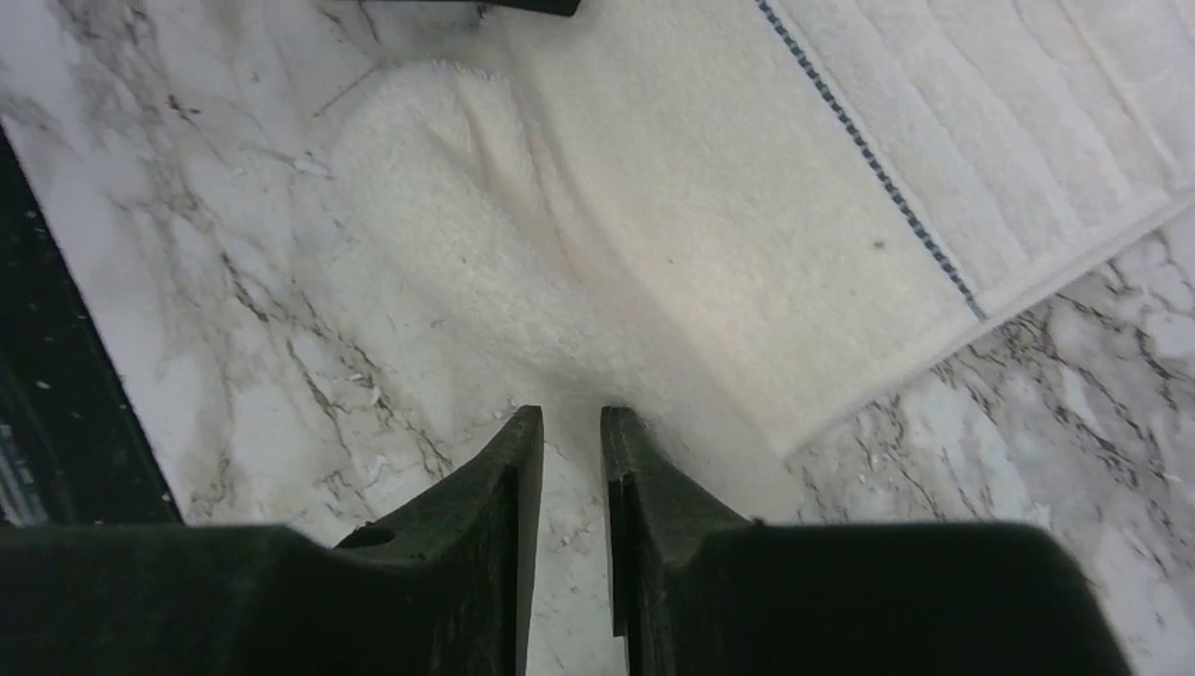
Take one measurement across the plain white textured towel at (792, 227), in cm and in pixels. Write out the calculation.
Physical span ≈ 20.7 cm
Endpoints: (367, 227), (1152, 227)
Span in the image = 1152 - 367 = 785 px
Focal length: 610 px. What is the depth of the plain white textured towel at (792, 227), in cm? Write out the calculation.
Distance = focal length · physical span / span in the image = 610 · 20.7 / 785 = 16.1 cm
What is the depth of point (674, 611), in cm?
4.4
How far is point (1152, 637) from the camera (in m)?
0.171
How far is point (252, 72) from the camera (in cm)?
21.3
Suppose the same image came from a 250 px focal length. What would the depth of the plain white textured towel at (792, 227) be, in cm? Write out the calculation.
Distance = focal length · physical span / span in the image = 250 · 20.7 / 785 = 6.6 cm
